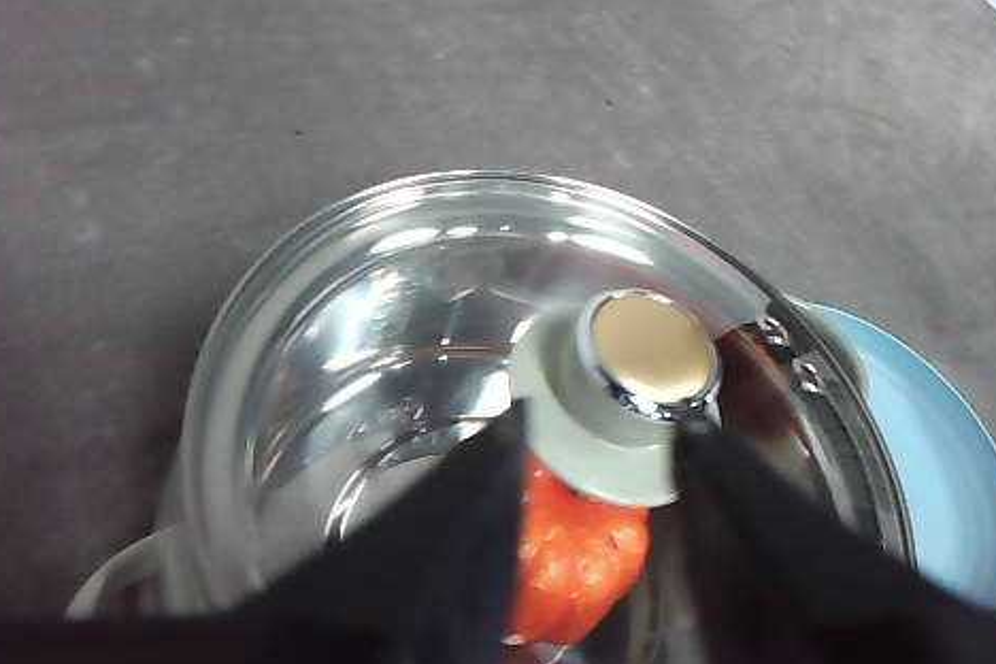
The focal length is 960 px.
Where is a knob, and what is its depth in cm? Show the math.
Pixel: (628, 373)
Edge pixels: (566, 480), (657, 292)
Span in pixels = √((657 - 566)² + (480 - 292)²) = 209 px
Real span ≈ 6.0 cm
Distance from the camera = focal length × real span / span in pixels = 960 × 6.0 / 209 = 27.6 cm
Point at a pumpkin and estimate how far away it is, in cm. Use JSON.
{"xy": [579, 548], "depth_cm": 30.4}
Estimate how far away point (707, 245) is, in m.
0.397
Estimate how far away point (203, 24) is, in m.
0.573
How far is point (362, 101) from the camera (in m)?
0.581
